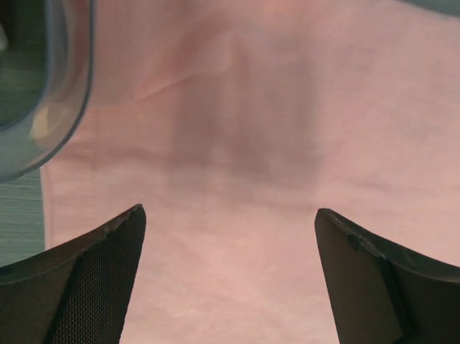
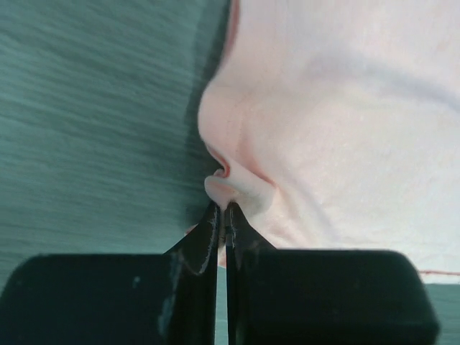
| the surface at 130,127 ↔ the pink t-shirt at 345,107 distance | 11.0 cm. |
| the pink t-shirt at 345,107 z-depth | 15.0 cm. |
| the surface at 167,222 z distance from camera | 14.9 cm. |
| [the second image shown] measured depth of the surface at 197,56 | 12.0 cm. |
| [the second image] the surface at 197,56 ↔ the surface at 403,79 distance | 11.0 cm. |
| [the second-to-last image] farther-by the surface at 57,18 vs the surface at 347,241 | 5.5 cm. |
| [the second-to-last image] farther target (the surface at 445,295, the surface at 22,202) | The surface at 22,202. |
